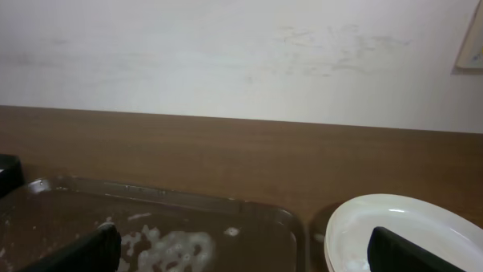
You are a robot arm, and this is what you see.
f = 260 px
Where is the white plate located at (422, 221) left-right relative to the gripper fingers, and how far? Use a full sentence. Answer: Lining my fingers up with the white plate located at (422, 221) takes a sideways move of 0.219 meters to the right.
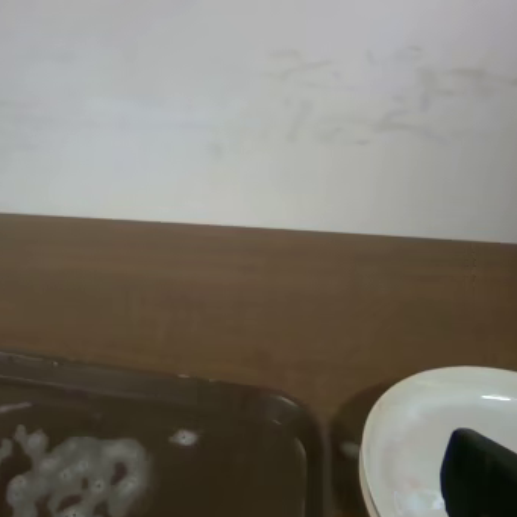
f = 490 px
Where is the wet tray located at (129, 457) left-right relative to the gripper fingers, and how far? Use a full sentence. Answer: Lining my fingers up with the wet tray located at (129, 457) takes a sideways move of 0.048 meters to the left.
